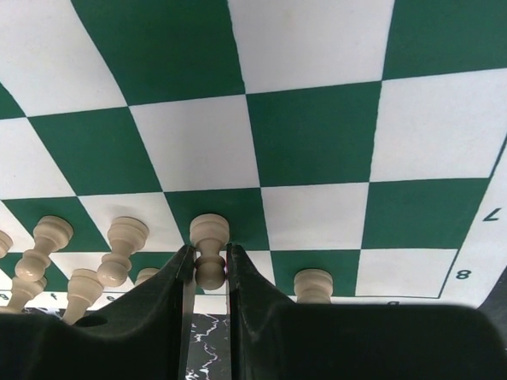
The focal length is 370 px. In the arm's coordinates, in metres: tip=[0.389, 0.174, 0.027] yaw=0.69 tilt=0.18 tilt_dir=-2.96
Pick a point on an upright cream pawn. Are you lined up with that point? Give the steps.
Upright cream pawn: pixel (210, 233)
Going straight down, the gripper lands at: (208, 252)
Offset right in the image ≈ 0.000 m
Offset up in the image ≈ 0.010 m
Image right, in the arm's axes = (cos(yaw), sin(yaw)) = (cos(0.69), sin(0.69)) = (0.771, 0.637)
Image up, in the arm's axes = (-sin(yaw), cos(yaw)) = (-0.637, 0.771)
Move = offset right · image right + offset up · image up = 0.000 · (0.771, 0.637) + 0.010 · (-0.637, 0.771) = (-0.006, 0.008) m
New position = tip + move = (0.389, 0.174) + (-0.006, 0.008) = (0.383, 0.182) m
Length of the move = √((-0.006)² + 0.008²) = 0.010 m
Lined up (within 0.02 m)? 0.010 < 0.02, so yes
